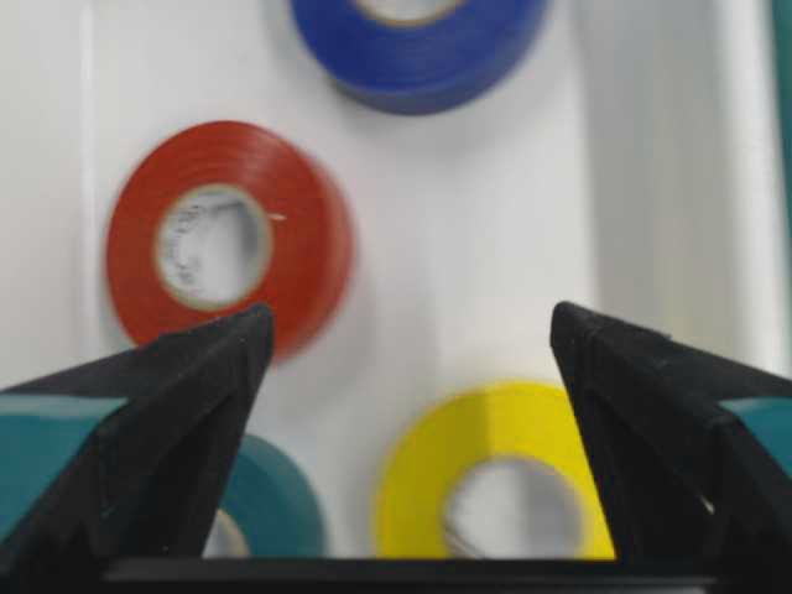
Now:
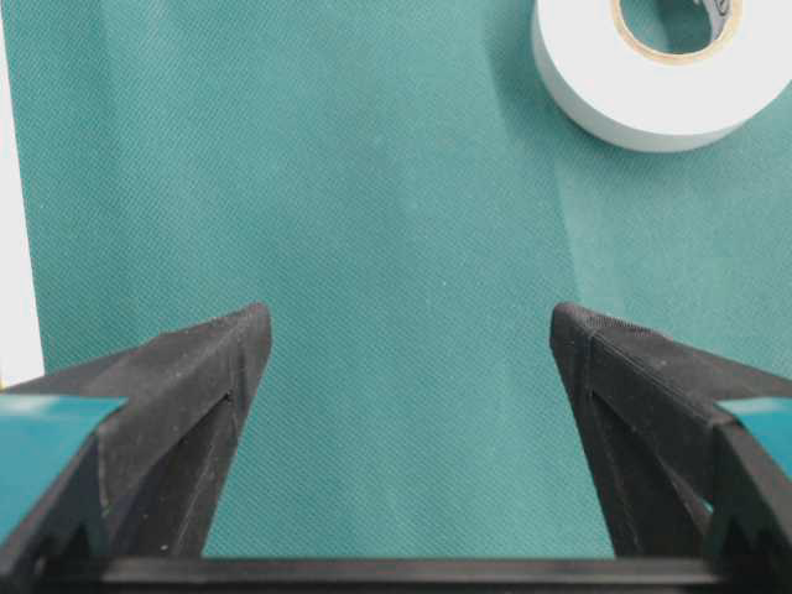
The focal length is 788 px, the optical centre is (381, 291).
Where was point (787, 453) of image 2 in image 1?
on the gripper
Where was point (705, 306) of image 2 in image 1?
out of view
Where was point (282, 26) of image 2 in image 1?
out of view
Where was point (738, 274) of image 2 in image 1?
out of view
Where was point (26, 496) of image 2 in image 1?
on the gripper
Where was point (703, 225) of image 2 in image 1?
out of view
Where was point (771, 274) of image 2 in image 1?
out of view
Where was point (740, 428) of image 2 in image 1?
on the gripper
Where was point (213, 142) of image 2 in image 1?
out of view
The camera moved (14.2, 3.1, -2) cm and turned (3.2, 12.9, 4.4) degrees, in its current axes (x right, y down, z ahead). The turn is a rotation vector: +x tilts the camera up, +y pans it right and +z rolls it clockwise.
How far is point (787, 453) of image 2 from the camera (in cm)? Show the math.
Match in image 1: it moves with the camera, so can't triangulate
Depth by eye: about 8.5 cm
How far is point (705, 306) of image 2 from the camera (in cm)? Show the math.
Match in image 1: out of view, so can't triangulate
Depth by eye: about 22.9 cm
